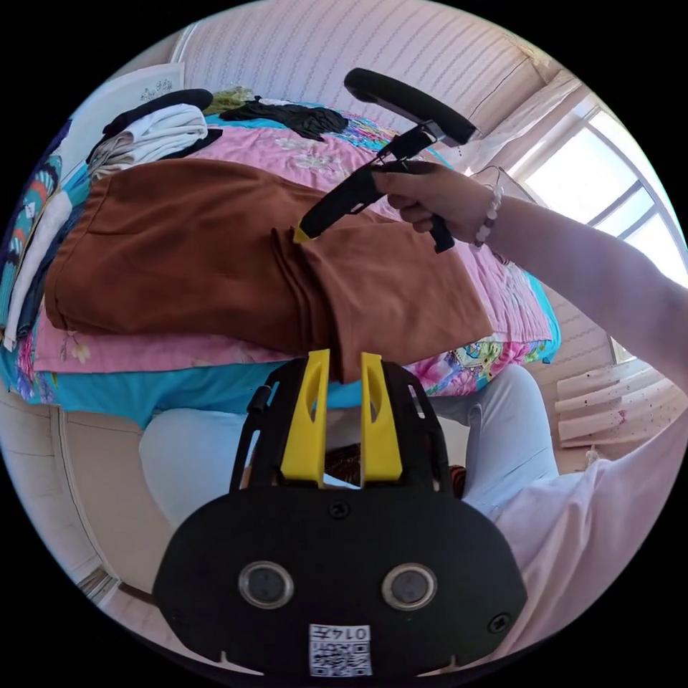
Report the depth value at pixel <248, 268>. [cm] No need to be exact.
21cm
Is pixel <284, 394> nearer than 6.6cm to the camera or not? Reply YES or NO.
NO
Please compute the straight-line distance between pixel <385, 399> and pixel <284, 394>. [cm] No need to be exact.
5cm
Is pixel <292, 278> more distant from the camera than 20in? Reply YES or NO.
NO
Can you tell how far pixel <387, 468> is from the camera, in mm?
62mm
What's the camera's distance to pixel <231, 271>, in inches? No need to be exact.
8in
